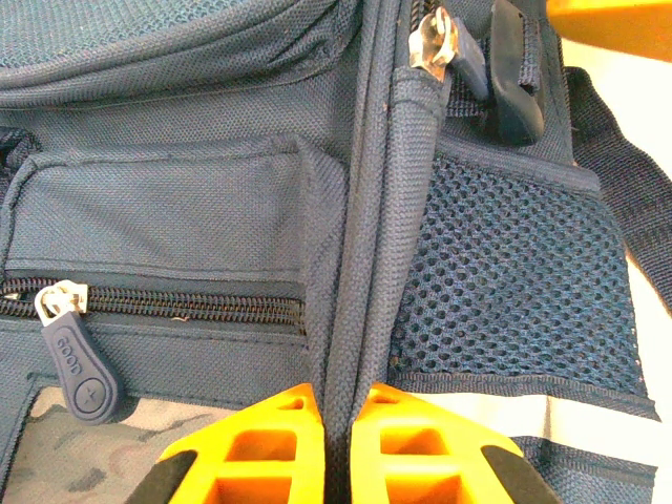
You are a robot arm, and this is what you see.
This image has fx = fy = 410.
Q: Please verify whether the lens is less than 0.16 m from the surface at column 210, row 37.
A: yes
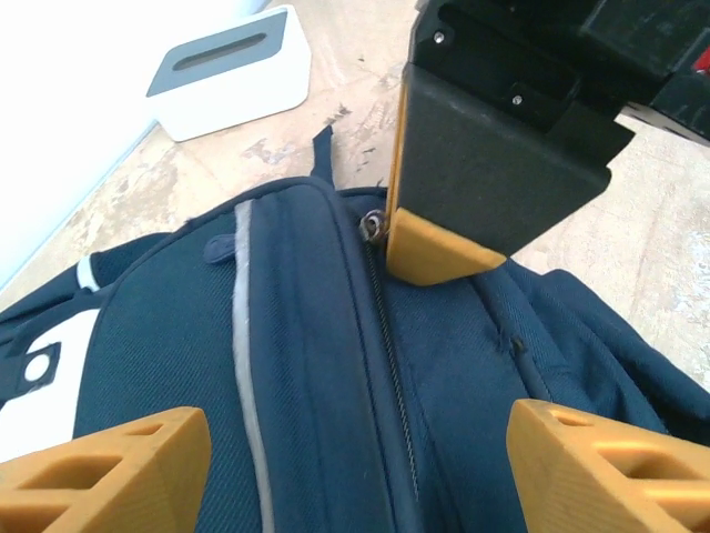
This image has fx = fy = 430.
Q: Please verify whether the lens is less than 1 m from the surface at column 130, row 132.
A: yes
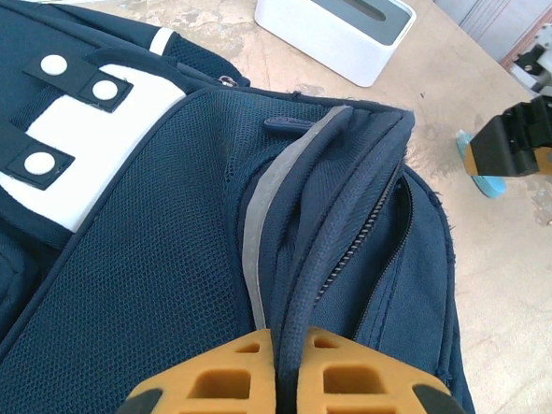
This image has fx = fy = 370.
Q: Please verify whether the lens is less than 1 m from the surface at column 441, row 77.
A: yes
